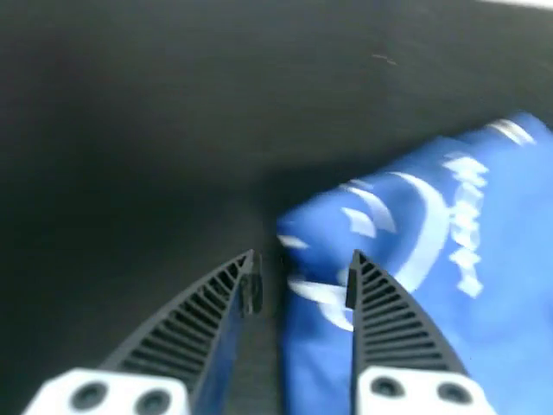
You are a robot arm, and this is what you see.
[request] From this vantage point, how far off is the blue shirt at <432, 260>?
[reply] 17.5cm
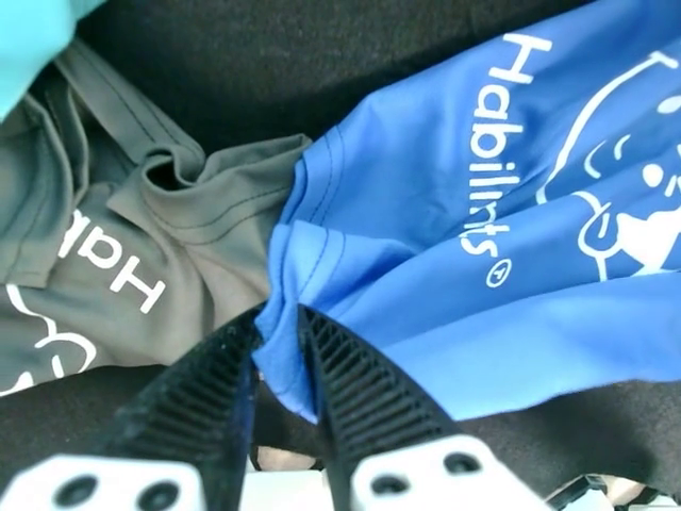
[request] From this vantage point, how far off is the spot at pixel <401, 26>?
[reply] 18.0cm
